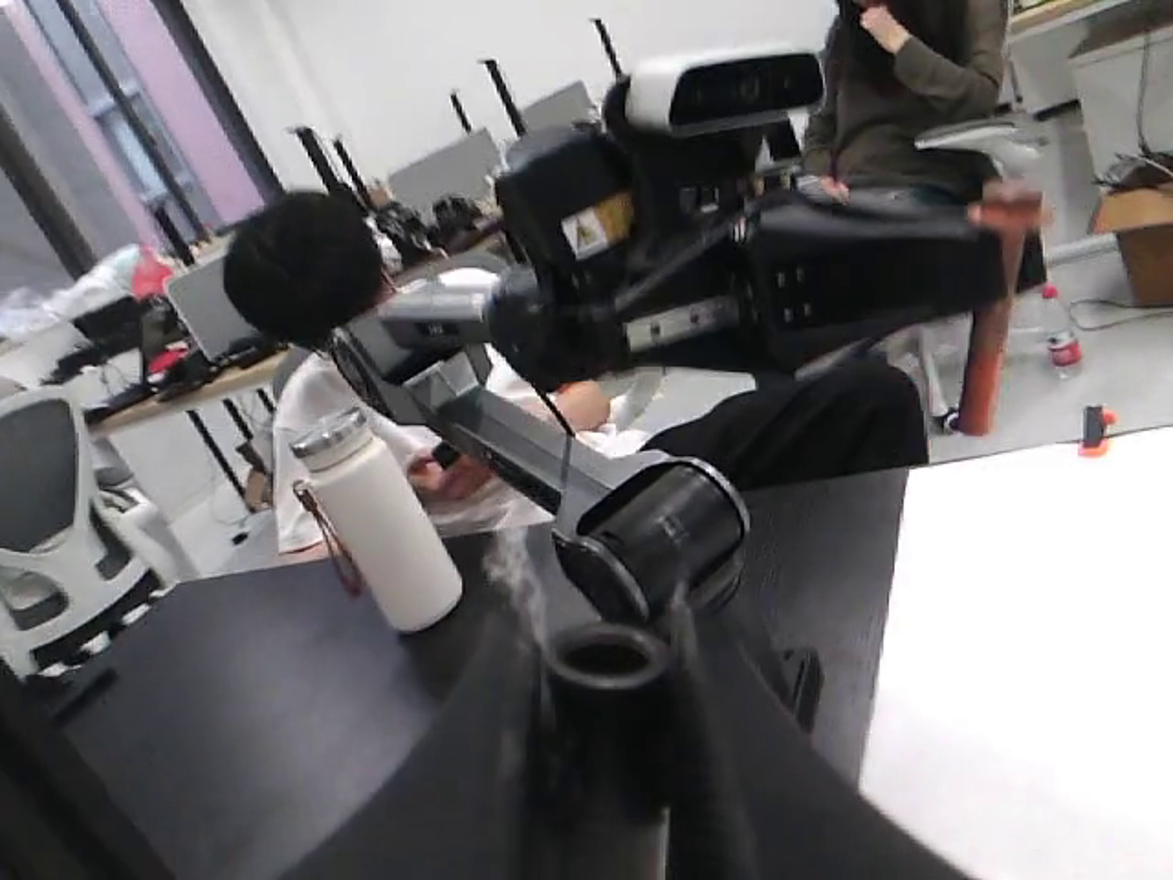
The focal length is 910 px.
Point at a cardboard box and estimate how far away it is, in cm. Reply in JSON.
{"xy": [1139, 215], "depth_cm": 226.8}
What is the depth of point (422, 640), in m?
0.820
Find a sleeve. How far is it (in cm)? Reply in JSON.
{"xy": [963, 92], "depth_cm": 207.8}
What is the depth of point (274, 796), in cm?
70.0
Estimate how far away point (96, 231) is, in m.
3.793
